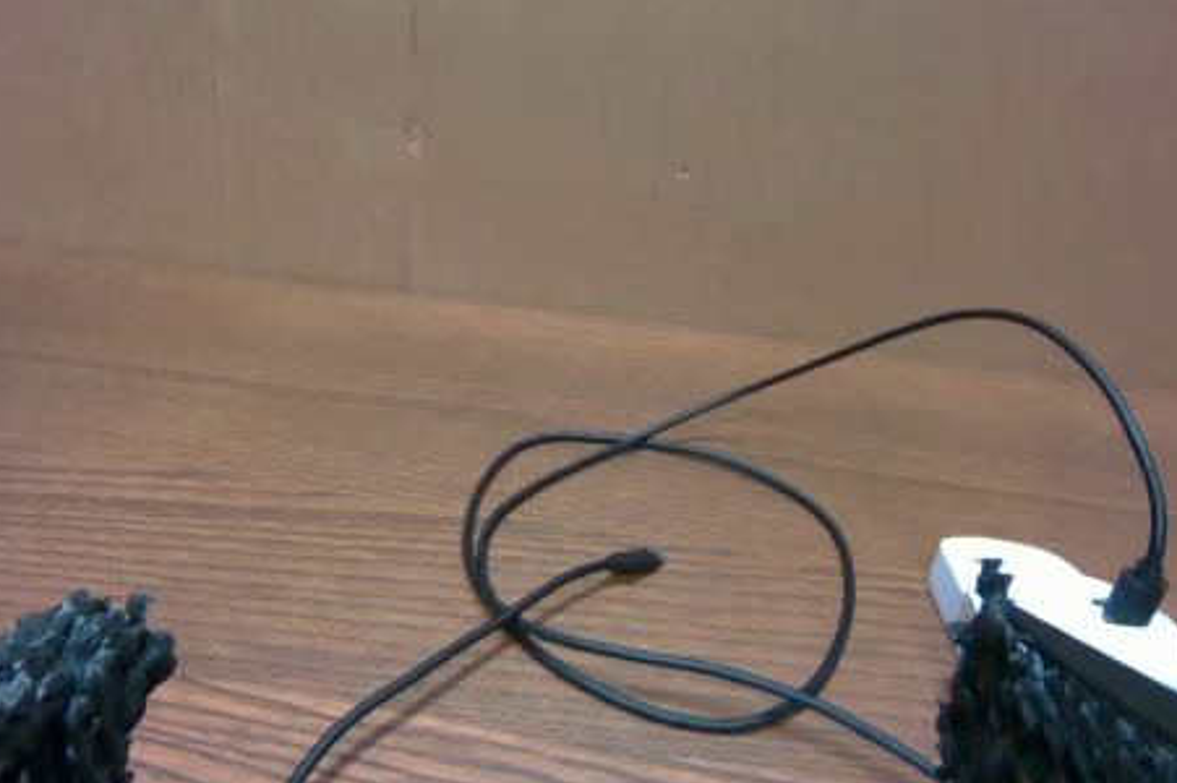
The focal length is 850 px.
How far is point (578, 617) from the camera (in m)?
0.354
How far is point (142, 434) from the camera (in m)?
0.450
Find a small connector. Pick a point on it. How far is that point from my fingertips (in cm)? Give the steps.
Where the fingertips would meet: at (554, 644), depth ≈ 9.5 cm
Small connector: at (1141, 585), depth ≈ 28.3 cm
Ahead = object depth - fingertip depth = 28.3 - 9.5 = 18.8 cm
Right of the fingertips ≈ 19.8 cm
Down from the fingertips ≈ 5.1 cm
Distance = sqrt(ahead^2 + right^2 + down^2) = sqrt(18.8^2 + 19.8^2 + 5.1^2) = 27.8 cm
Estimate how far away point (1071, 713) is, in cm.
7.5
